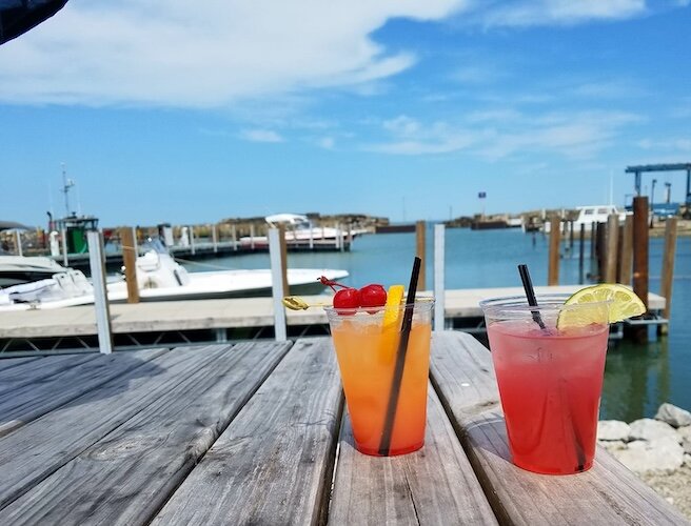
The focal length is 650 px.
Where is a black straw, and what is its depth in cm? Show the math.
Location: (400, 360)
Edge pixels: (383, 454), (417, 257)
Size in pixels = √((417 − 383)² + (454 − 257)²) = 200 px
Real size ≈ 13.9 cm
Distance from the camera = focal length × real size / size in pixels = 650 × 13.9 / 200 = 45.2 cm
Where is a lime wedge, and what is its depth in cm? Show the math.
Location: (600, 294)
Edge pixels: (559, 314), (639, 298)
Size in pixels = √((639 − 559)² + (314 − 298)²) = 82 px
Real size ≈ 5.3 cm
Distance from the camera = focal length × real size / size in pixels = 650 × 5.3 / 82 = 42.0 cm
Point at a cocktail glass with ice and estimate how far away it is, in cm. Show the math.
Location: (548, 379)
Edge pixels: (541, 297), (558, 473)
Size in pixels = √((558 − 541)² + (473 − 297)²) = 177 px
Real size ≈ 11.2 cm
Distance from the camera = focal length × real size / size in pixels = 650 × 11.2 / 177 = 41.1 cm
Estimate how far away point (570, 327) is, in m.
0.410
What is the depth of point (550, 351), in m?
0.405
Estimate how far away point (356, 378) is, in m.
0.456
